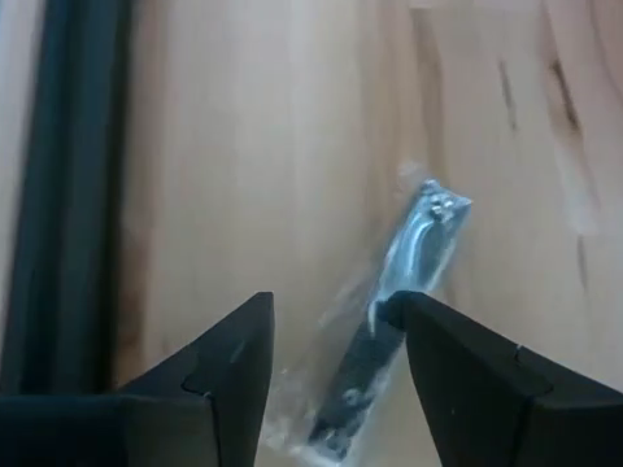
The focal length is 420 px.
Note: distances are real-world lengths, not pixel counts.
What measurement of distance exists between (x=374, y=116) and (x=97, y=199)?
0.287 ft

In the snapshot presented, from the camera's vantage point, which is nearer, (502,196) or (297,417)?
(297,417)

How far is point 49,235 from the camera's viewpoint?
0.106 meters

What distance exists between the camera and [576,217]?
5.22 inches

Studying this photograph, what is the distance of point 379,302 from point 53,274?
3.28 inches

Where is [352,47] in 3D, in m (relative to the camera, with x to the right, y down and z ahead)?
(0.014, -0.063, 0.143)

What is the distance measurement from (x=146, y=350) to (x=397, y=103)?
0.354 ft

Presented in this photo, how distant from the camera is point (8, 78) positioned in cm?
12.7

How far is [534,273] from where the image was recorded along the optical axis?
127 millimetres

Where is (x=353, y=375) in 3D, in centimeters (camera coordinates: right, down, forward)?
(1.1, 3.7, 10.8)

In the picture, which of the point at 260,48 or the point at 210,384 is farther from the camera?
the point at 260,48

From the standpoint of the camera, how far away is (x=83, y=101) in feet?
0.388

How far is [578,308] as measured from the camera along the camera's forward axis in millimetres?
125

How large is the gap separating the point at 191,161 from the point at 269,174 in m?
0.024

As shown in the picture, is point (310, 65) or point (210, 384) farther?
point (310, 65)

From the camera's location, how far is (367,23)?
0.480ft

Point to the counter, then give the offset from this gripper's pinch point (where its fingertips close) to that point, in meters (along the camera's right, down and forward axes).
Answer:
(226, 155), offset (-0.035, -0.044, 0.020)

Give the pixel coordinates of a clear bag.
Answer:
[412, 256]

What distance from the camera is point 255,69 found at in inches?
5.45
